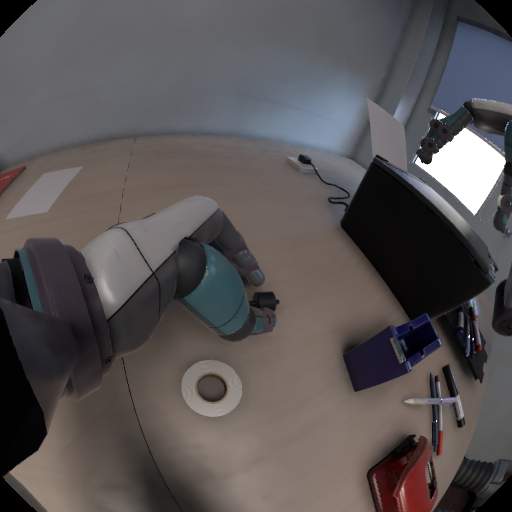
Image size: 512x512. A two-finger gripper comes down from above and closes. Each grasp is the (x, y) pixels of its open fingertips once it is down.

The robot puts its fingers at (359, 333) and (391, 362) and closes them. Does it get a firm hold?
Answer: No

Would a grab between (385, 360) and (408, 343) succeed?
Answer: No

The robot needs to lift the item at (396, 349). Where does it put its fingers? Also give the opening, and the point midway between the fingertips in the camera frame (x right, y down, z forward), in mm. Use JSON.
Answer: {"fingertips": [[376, 331], [383, 390]], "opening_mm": 67, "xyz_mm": [125, 105, 159]}

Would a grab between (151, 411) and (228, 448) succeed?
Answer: No

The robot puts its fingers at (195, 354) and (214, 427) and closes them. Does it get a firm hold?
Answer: Yes

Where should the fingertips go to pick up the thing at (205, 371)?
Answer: [[175, 370], [248, 405]]

